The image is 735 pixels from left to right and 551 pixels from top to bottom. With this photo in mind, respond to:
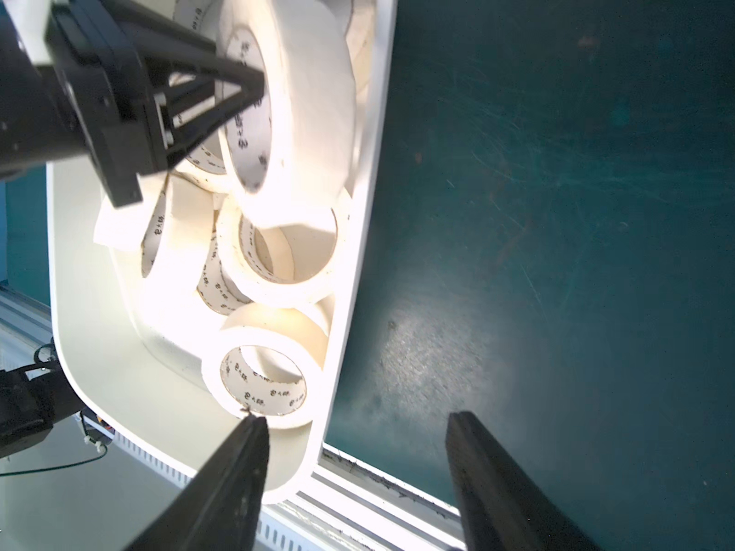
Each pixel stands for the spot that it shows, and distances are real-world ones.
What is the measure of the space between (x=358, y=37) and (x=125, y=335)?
0.398 metres

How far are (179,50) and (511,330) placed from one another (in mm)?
283

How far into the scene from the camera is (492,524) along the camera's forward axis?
0.079 metres

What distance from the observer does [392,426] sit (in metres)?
0.306

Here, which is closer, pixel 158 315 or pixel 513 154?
pixel 513 154

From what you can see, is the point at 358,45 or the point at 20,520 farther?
the point at 20,520

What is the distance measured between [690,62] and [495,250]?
0.523 ft

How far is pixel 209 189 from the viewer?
28.5cm

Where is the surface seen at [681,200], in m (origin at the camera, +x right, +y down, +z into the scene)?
(0.211, -0.047, 0.222)

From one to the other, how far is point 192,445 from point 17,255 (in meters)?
0.485

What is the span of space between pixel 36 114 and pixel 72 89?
3.2 cm

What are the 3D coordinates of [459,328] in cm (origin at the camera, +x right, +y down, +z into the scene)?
(7.9, 4.3, 27.6)

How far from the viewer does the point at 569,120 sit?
23.4 cm

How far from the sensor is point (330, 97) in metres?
0.155

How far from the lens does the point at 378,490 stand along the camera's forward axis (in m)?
0.316

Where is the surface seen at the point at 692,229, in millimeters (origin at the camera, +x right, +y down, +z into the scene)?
(218, -29, 222)

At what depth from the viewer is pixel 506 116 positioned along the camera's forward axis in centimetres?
24.5

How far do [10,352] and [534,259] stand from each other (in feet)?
2.644

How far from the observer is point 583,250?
9.54 inches

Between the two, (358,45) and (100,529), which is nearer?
(358,45)

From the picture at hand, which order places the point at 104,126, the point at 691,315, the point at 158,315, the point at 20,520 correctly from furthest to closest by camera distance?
the point at 20,520
the point at 158,315
the point at 691,315
the point at 104,126

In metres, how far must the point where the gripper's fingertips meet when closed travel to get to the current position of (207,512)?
0.043

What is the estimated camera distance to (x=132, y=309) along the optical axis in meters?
0.370

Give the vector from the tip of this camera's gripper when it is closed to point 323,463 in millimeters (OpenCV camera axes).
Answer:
(-43, 139, 237)

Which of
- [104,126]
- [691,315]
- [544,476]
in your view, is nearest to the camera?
[104,126]

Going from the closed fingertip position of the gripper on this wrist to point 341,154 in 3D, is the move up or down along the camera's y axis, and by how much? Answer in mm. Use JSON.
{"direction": "up", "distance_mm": 110}

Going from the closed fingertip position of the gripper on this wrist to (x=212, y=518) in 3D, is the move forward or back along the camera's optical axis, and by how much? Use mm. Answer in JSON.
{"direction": "back", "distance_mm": 31}
